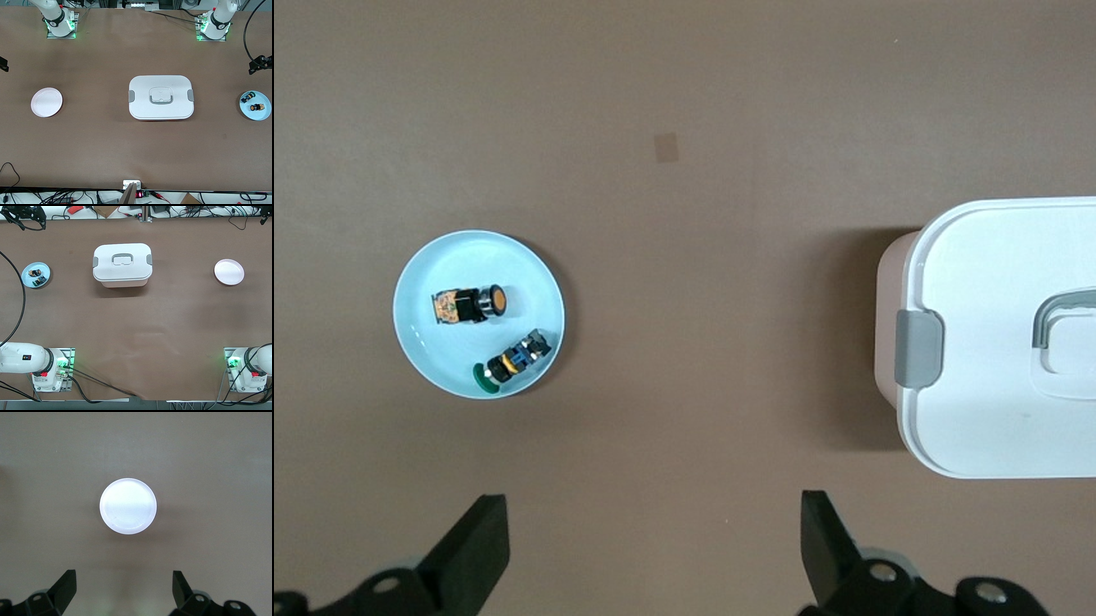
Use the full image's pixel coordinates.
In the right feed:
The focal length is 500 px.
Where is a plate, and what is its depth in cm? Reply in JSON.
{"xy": [423, 347], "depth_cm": 55.9}
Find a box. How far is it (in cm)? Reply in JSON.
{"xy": [992, 334], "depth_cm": 41.5}
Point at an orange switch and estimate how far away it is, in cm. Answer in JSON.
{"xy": [469, 305], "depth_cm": 52.0}
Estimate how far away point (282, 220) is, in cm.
54.1
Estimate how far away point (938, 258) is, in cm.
40.3
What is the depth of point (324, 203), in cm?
53.8
